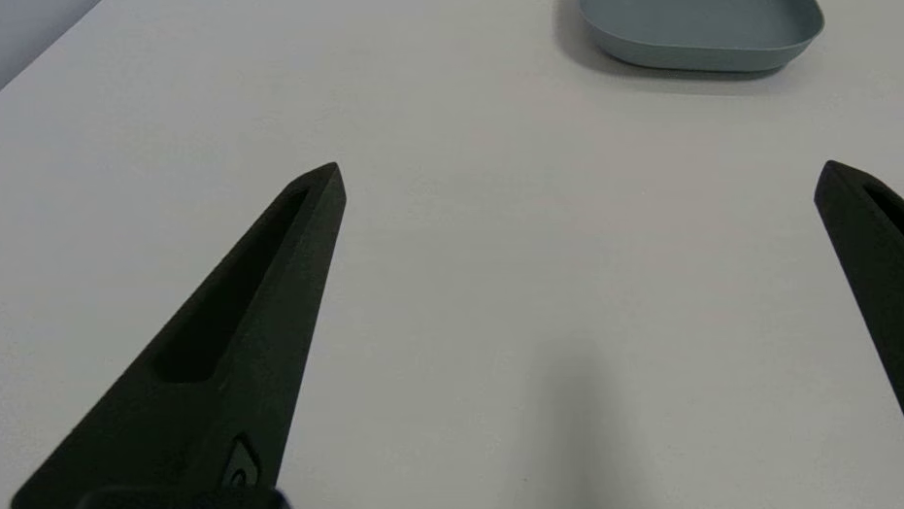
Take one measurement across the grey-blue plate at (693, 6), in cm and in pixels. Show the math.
Physical size ≈ 13.9 cm
Edge pixels: (579, 1), (820, 12)
Size in pixels = √((820 - 579)² + (12 - 1)²) = 241 px
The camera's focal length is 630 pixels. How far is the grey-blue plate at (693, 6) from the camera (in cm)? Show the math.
Depth = focal length · physical size / size in pixels = 630 · 13.9 / 241 = 36.3 cm
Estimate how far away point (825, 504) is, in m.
0.175
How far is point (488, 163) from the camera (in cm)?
28.5
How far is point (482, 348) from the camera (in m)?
0.214
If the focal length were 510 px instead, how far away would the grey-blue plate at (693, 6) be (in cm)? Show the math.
Depth = focal length · physical size / size in pixels = 510 · 13.9 / 241 = 29.4 cm
